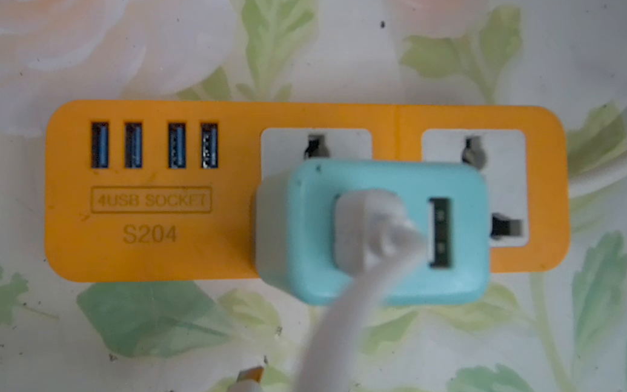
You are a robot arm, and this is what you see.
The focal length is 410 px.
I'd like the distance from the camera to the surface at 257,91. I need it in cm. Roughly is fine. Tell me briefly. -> The z-distance from the camera to the surface at 257,91 is 15cm.
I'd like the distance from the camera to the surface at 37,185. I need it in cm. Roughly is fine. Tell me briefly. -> The z-distance from the camera to the surface at 37,185 is 13cm.
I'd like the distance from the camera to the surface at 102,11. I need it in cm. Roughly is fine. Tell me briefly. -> The z-distance from the camera to the surface at 102,11 is 14cm.
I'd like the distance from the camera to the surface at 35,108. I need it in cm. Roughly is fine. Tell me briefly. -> The z-distance from the camera to the surface at 35,108 is 13cm.
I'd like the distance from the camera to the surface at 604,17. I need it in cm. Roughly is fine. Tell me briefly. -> The z-distance from the camera to the surface at 604,17 is 19cm.
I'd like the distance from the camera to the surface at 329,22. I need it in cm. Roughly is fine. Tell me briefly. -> The z-distance from the camera to the surface at 329,22 is 16cm.
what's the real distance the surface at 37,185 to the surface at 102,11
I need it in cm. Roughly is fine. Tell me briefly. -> The direct distance between the surface at 37,185 and the surface at 102,11 works out to 6cm.
